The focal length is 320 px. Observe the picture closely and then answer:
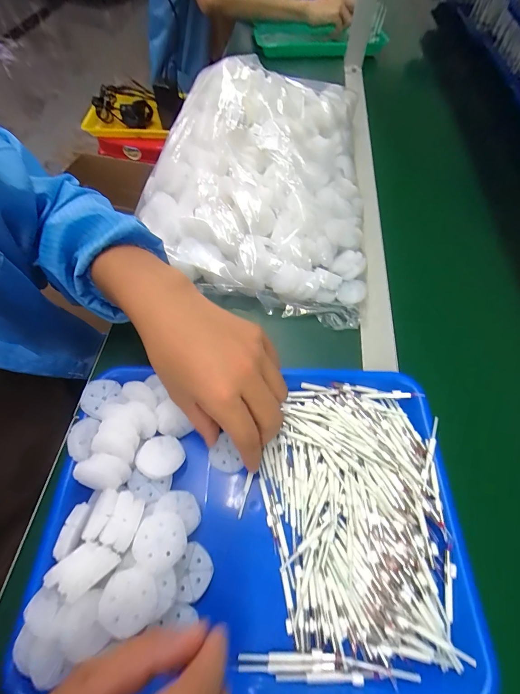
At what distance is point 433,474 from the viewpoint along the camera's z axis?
273 mm

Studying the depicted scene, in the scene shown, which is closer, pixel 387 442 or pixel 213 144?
pixel 387 442

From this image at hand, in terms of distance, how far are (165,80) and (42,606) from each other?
1.07 m

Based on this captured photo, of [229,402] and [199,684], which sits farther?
[229,402]

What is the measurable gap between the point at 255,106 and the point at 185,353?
43.1 cm

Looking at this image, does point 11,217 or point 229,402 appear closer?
point 229,402

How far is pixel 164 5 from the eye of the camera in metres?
0.79

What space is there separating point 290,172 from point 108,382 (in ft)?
1.13

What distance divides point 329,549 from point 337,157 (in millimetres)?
505

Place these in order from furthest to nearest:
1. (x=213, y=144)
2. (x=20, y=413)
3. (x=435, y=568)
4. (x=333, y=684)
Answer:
1. (x=213, y=144)
2. (x=20, y=413)
3. (x=435, y=568)
4. (x=333, y=684)

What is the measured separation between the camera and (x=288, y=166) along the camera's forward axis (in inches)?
16.51

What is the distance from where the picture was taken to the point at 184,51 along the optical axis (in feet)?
2.78

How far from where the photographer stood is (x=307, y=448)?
30.1cm

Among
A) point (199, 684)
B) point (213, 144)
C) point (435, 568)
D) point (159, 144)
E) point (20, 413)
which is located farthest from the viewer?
point (159, 144)

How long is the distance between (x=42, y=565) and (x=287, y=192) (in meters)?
0.45

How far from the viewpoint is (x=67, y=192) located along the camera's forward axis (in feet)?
1.02

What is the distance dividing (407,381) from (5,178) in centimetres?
40.0

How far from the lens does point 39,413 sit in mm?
314

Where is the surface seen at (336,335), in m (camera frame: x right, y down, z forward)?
(0.092, -0.014, 0.382)

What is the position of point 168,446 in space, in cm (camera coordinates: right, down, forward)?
(-8.3, 9.0, 28.8)

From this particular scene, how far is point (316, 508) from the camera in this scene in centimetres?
27.0

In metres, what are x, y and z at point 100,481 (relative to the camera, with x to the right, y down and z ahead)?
(-0.133, 0.112, 0.265)

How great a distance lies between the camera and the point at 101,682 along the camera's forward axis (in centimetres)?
15.6
